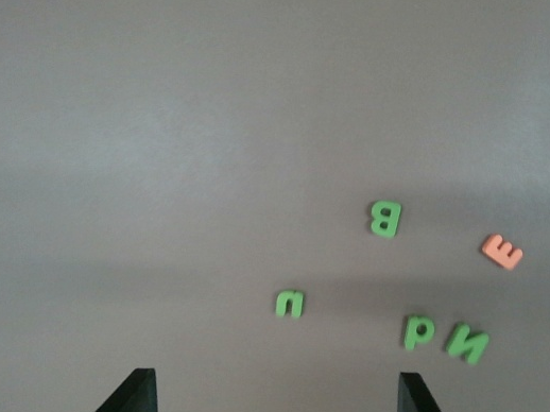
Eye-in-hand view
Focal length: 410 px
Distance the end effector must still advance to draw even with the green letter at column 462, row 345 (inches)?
About 8.6 inches.
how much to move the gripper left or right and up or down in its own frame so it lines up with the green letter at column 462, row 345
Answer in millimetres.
Move 160 millimetres to the right and 61 millimetres down.
